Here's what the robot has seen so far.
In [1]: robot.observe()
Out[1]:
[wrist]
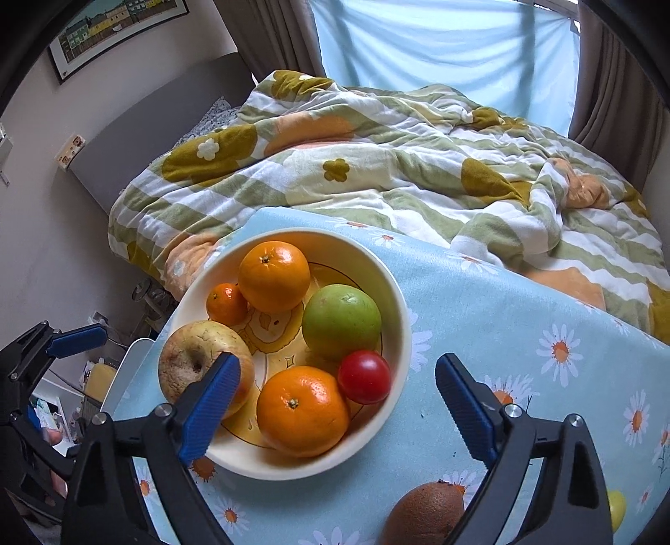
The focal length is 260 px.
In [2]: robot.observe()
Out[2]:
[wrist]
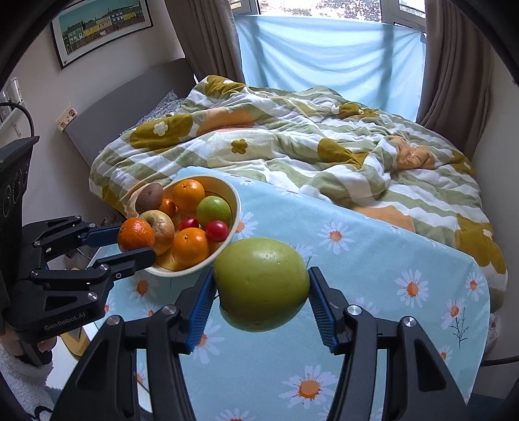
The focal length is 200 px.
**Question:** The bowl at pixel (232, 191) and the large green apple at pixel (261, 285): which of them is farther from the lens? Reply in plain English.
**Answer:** The bowl is the more distant one.

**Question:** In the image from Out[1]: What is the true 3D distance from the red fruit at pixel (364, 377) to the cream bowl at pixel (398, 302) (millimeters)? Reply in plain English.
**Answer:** About 56 mm apart.

